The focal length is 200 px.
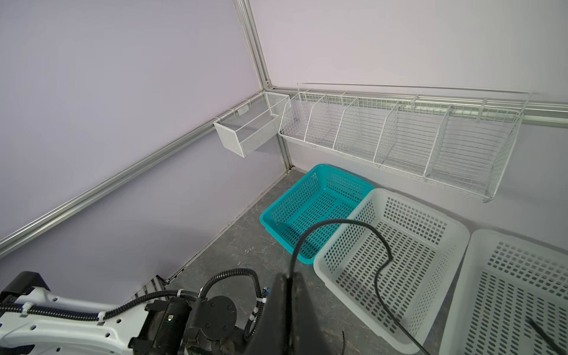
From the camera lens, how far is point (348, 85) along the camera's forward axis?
606 millimetres

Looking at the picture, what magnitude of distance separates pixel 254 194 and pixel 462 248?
76.1 cm

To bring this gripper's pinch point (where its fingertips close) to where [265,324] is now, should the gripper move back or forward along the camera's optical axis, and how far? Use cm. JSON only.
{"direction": "back", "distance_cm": 3.0}

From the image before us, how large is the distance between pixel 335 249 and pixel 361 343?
207 millimetres

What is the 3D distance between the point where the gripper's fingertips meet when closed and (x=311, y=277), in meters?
0.591

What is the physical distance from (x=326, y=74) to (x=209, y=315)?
2.123 ft

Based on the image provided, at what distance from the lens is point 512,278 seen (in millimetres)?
489

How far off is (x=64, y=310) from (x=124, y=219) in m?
0.359

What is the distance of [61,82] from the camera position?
0.468m

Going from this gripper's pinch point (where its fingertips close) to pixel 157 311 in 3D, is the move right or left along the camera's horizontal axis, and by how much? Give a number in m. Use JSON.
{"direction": "left", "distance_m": 0.217}

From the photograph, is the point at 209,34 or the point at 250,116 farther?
the point at 250,116

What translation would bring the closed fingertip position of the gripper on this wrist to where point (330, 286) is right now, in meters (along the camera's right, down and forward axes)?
(0.106, 0.215, 0.393)

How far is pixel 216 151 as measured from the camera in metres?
0.781

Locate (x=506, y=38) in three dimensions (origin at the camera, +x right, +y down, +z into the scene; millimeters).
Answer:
(387, -217, 350)

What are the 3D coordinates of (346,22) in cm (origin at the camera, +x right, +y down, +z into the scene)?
(15.2, -35.8, 51.5)

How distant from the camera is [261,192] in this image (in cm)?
99.7

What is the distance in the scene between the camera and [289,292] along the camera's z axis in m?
0.084

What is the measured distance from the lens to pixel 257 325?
6.4 cm

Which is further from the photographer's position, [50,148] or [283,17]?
[283,17]

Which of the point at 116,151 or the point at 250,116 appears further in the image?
the point at 250,116

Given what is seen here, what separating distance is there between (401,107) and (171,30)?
68.4 cm

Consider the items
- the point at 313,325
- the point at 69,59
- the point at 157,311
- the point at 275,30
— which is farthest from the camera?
the point at 275,30

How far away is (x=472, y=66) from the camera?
397 mm

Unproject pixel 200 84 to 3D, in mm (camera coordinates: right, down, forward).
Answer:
(-297, -275, 679)

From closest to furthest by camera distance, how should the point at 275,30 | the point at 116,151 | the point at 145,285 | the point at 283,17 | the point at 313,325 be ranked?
the point at 313,325, the point at 116,151, the point at 283,17, the point at 275,30, the point at 145,285

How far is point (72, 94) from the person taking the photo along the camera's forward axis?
1.586ft

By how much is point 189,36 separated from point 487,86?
30.63 inches
